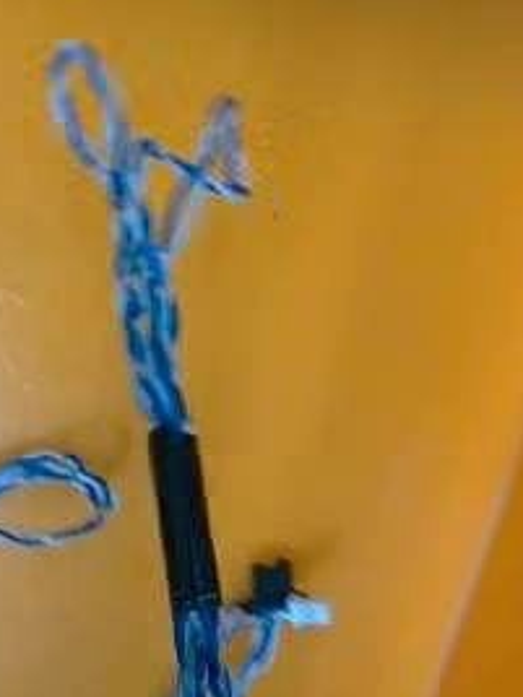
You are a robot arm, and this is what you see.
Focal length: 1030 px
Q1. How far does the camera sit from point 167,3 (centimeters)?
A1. 18.4 cm

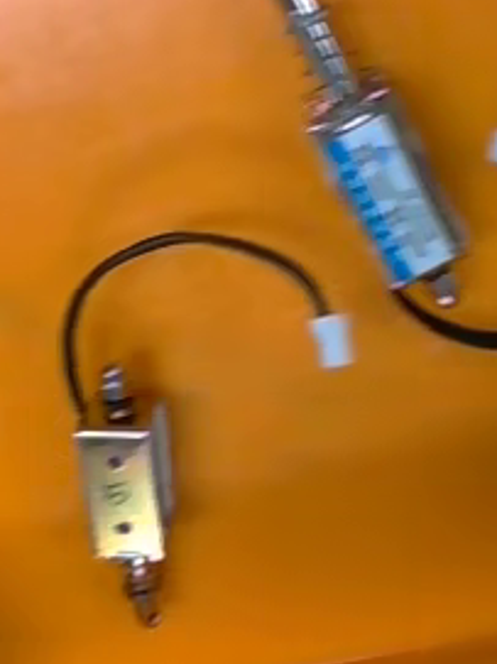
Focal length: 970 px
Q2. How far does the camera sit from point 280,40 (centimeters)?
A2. 16.2 cm

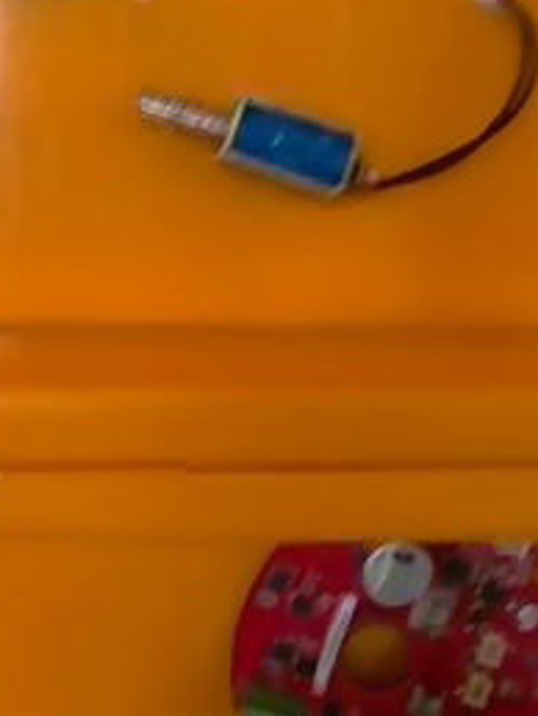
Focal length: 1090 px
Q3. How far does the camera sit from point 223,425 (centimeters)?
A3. 21.3 cm

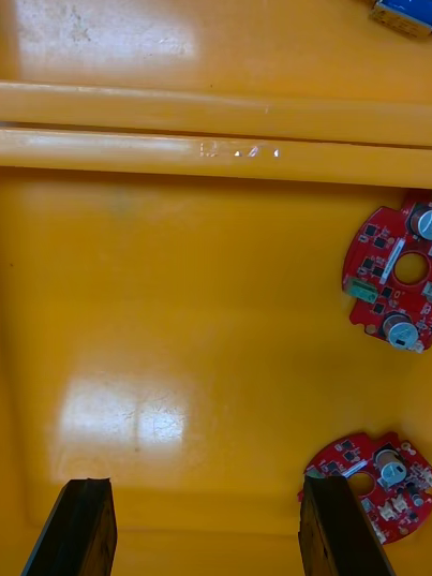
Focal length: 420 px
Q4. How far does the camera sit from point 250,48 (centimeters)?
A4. 21.3 cm

